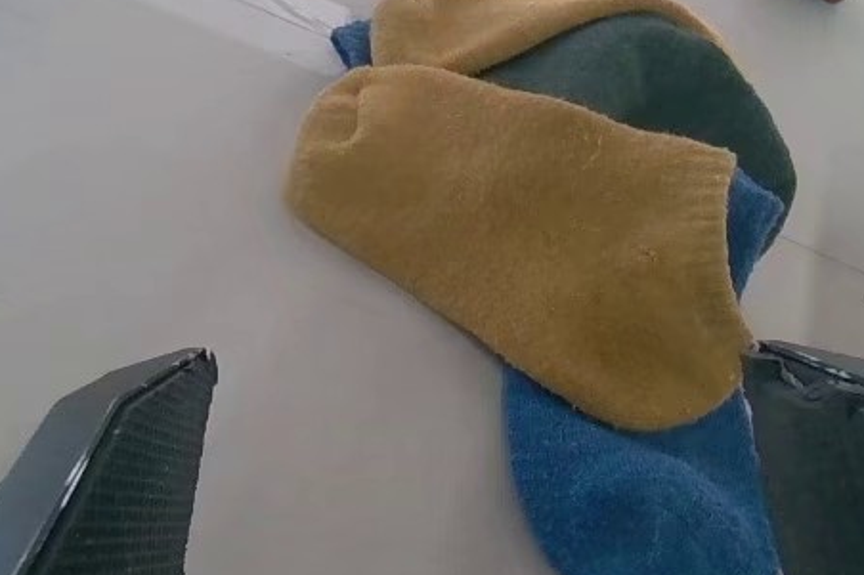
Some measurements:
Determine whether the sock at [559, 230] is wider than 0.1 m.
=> No.
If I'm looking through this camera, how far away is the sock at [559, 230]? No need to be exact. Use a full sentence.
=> The range from the camera to the sock at [559, 230] is 0.23 m.
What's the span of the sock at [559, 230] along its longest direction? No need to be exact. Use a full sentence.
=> The actual length of the sock at [559, 230] is close to 0.15 m.
